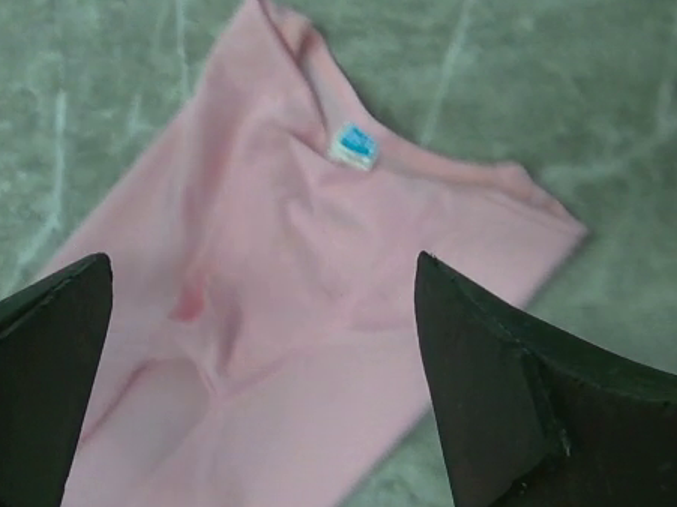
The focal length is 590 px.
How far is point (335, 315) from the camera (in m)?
0.34
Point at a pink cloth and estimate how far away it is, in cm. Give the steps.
Pixel: (260, 377)
Edges: (86, 221), (391, 447)
Size in pixels = sqrt((391 - 86)^2 + (447 - 221)^2) = 380 px
Physical size ≈ 24.1 cm
Depth = focal length * physical size / size in pixels = 590 * 24.1 / 380 = 37.4 cm
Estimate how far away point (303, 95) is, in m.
0.37
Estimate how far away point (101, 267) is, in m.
0.14
